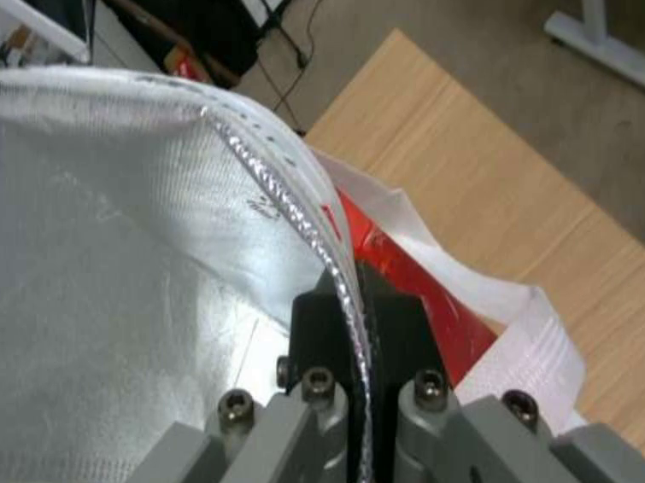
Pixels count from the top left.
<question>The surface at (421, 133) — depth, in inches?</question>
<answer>About 19.4 in.</answer>
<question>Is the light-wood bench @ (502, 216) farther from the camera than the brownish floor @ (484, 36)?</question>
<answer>no</answer>
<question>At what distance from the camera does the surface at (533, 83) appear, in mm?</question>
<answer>Roughly 1339 mm.</answer>
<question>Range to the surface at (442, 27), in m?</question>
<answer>1.702 m, roughly.</answer>
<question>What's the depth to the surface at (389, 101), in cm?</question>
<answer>I'd estimate 55.2 cm.</answer>
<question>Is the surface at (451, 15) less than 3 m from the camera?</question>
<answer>yes</answer>
